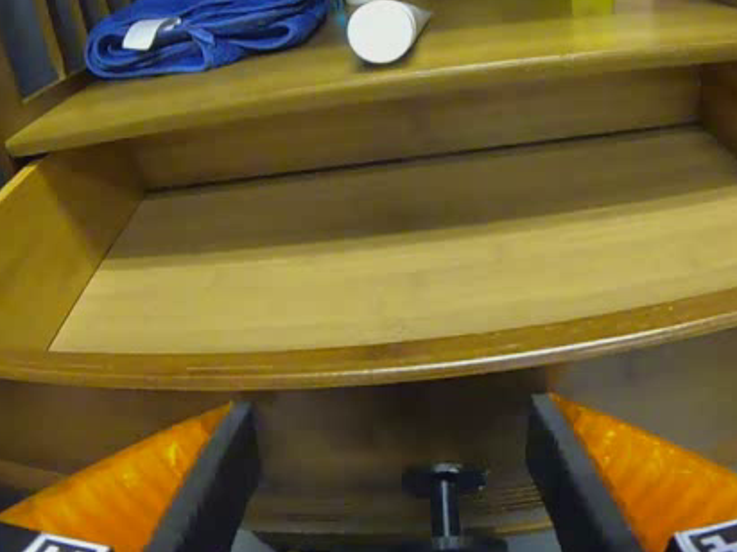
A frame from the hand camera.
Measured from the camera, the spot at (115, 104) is 34.7 centimeters away.
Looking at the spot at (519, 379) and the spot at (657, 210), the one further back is the spot at (657, 210).
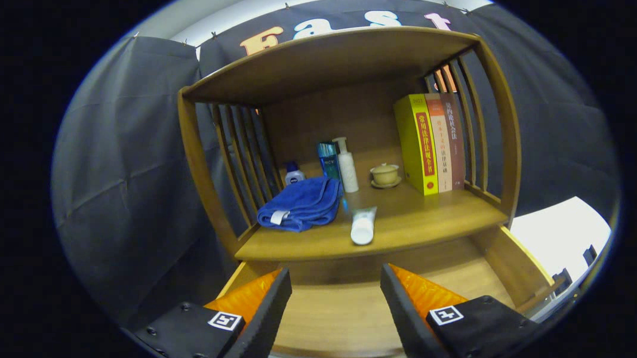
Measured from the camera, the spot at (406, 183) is 52.2 centimeters away.
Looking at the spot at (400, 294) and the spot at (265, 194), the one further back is the spot at (265, 194).
